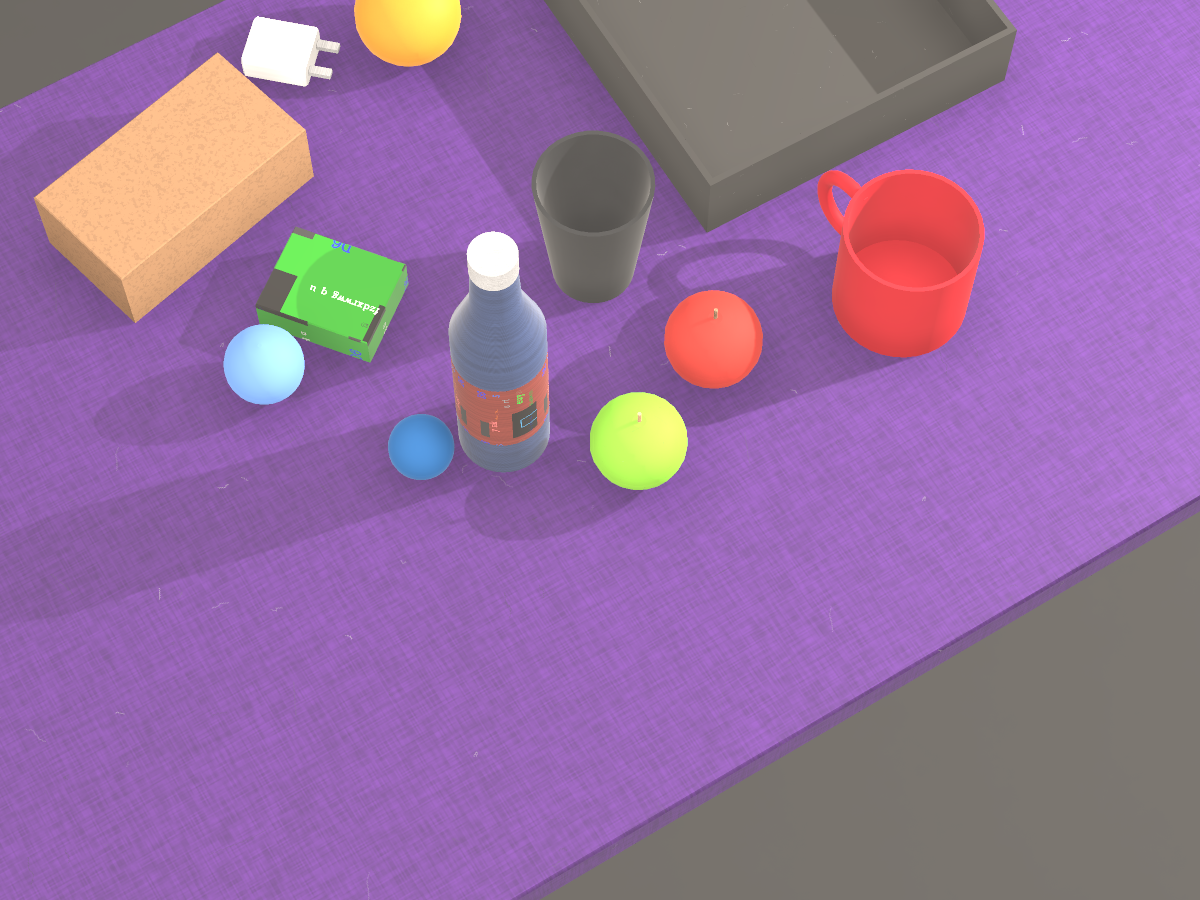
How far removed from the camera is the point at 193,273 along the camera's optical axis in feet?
5.890

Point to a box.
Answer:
(175,186)

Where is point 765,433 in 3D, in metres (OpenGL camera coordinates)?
(0.109, 0.011, -1.747)

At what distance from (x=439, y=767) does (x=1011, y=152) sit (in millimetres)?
589

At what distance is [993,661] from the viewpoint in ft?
8.372

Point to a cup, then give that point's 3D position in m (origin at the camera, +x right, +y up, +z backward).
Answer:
(593, 200), at (-0.004, 0.167, -1.779)

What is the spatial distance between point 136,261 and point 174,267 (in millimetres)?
41

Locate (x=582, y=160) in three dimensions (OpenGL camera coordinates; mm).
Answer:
(-11, 189, -1742)

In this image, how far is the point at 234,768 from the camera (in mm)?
1646

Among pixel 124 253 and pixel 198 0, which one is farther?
pixel 198 0

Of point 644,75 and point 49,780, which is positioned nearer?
point 49,780

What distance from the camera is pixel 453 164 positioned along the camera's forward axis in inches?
72.32

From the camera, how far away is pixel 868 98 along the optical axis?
1.858 meters

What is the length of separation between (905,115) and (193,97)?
48.4cm

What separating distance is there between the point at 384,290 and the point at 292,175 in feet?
0.374

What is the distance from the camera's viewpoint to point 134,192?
1.756m

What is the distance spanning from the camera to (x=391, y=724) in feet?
5.441

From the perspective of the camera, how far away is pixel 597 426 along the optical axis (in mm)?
1698

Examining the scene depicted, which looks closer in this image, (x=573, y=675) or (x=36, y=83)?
(x=573, y=675)
